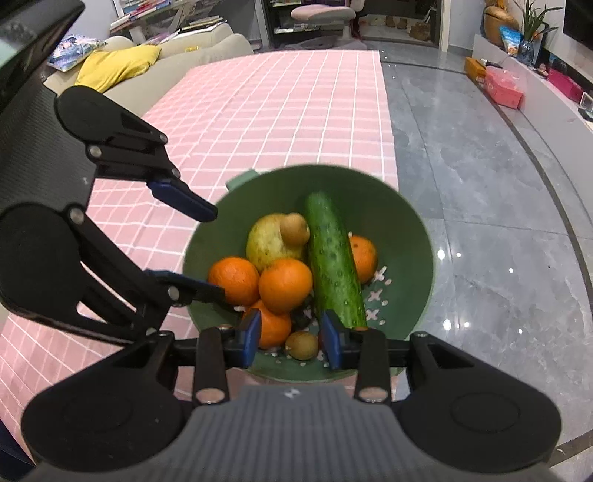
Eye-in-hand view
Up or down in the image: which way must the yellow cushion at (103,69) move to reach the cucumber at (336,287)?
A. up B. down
B
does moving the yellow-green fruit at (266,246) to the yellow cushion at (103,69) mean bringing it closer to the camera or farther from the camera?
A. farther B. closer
A
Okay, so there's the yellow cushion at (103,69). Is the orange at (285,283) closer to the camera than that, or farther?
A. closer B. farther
A
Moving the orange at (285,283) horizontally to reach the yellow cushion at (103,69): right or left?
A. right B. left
B
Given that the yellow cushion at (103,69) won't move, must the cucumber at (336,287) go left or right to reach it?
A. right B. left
B
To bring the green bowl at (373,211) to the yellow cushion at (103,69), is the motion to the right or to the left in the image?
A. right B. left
B
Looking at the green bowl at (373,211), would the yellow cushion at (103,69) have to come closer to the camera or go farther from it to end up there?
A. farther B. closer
B
